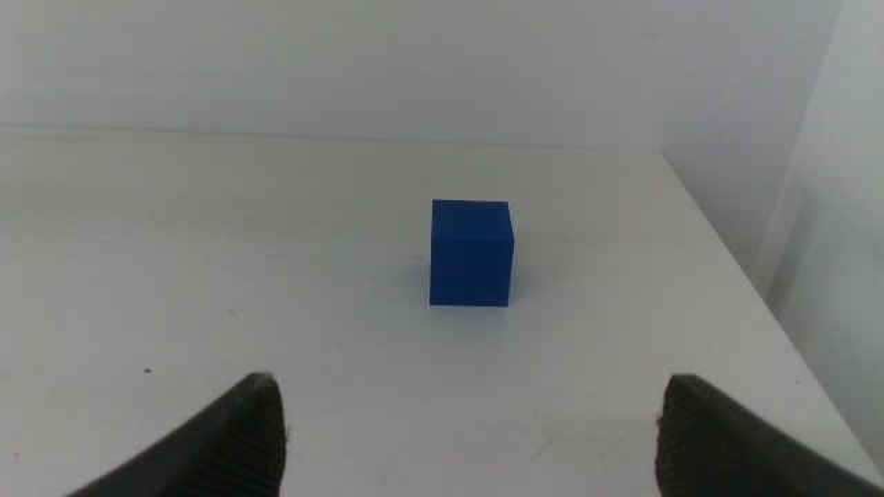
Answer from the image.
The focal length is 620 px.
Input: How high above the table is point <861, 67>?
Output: Relative to the table, the height of point <861, 67> is 4.3 inches.
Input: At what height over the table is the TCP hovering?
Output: The fingertips are 5.9 inches off the table.
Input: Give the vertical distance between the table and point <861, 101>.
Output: Relative to the table, the height of point <861, 101> is 3.3 inches.
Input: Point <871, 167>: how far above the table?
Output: Point <871, 167> is 1.7 inches above the table.
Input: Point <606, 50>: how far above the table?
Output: Measured up from the table, point <606, 50> is at 3.9 inches.
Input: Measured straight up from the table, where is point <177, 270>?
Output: Relative to the table, the height of point <177, 270> is 0.0 inches.
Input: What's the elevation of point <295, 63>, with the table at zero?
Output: Measured up from the table, point <295, 63> is at 2.9 inches.
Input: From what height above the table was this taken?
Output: The camera is 9.4 inches above the table.
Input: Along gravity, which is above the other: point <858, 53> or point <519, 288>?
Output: Of point <858, 53> and point <519, 288>, point <858, 53> is higher.
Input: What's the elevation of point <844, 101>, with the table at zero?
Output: Measured up from the table, point <844, 101> is at 3.0 inches.
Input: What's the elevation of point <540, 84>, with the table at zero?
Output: Measured up from the table, point <540, 84> is at 2.5 inches.
